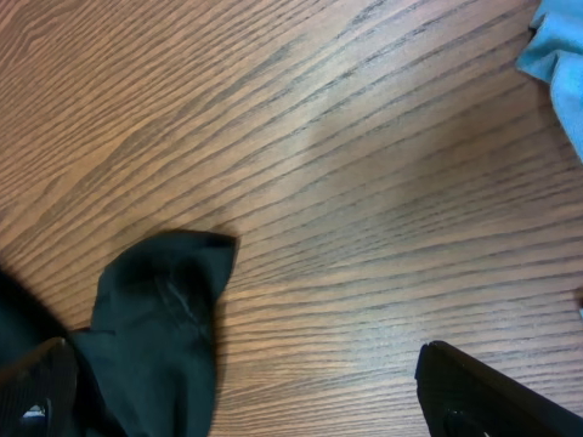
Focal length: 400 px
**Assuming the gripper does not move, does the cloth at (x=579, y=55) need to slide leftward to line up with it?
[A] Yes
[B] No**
A

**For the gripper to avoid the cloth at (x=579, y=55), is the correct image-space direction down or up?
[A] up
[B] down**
B

